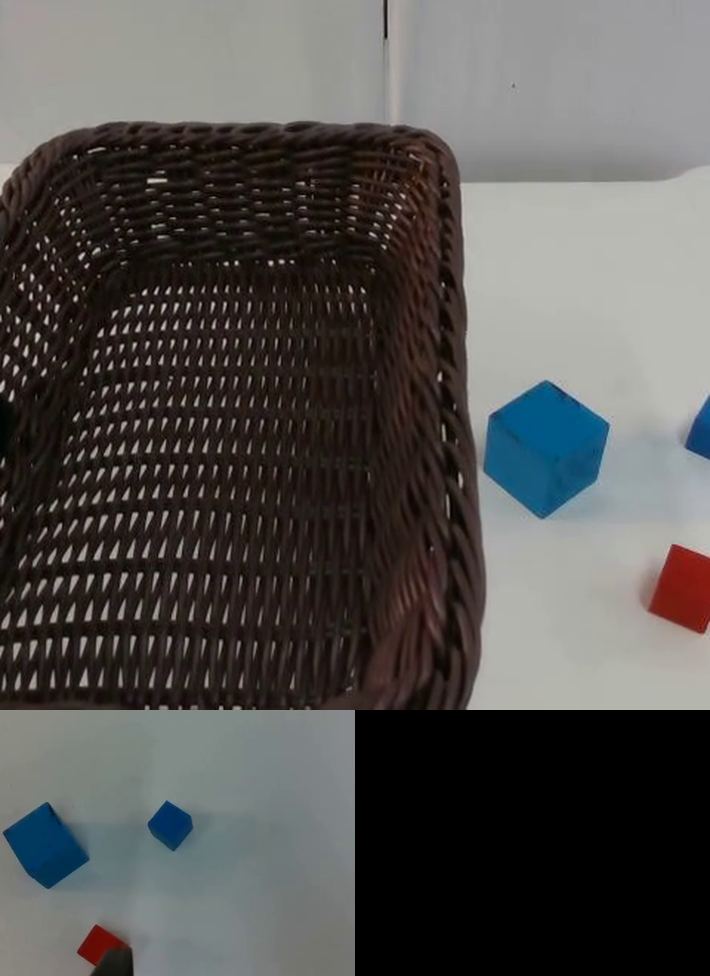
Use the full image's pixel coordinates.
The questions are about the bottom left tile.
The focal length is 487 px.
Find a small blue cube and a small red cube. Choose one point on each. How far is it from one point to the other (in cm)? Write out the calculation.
Small blue cube: pixel (170, 824), depth ≈ 43.3 cm
Small red cube: pixel (99, 943), depth ≈ 40.5 cm
Gap in the image plane ≈ 11.6 cm
Depth gap = 43.3 − 40.5 = 2.8 cm
Total distance = √(gap in the image plane² + depth gap²) = √(11.6² + 2.8²) = 11.9 cm
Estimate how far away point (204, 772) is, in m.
0.478
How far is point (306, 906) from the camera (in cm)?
41.4
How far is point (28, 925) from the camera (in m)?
0.451
